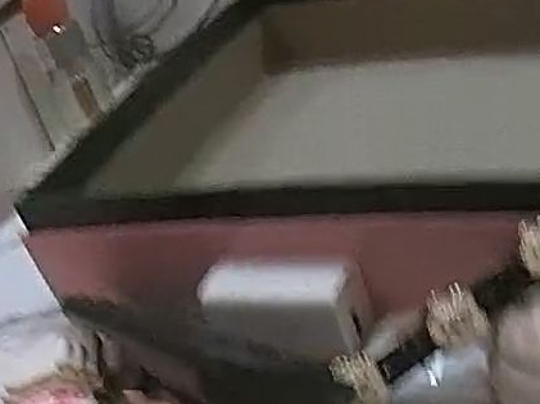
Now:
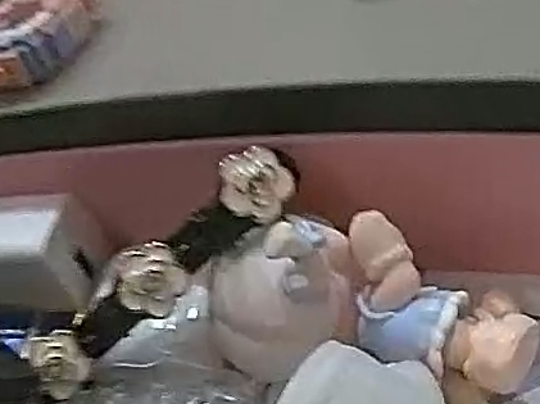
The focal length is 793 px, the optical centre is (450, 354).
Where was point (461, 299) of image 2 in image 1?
out of view
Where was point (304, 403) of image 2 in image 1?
out of view
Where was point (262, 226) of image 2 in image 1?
out of view
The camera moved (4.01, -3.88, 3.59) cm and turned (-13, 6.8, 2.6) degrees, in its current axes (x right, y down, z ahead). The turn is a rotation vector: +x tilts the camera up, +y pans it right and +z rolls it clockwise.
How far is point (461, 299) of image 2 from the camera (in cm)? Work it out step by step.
In image 1: out of view, so can't triangulate
Depth by eye: about 16.9 cm
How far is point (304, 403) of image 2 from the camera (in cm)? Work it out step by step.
In image 1: out of view, so can't triangulate
Depth by eye: about 13.0 cm
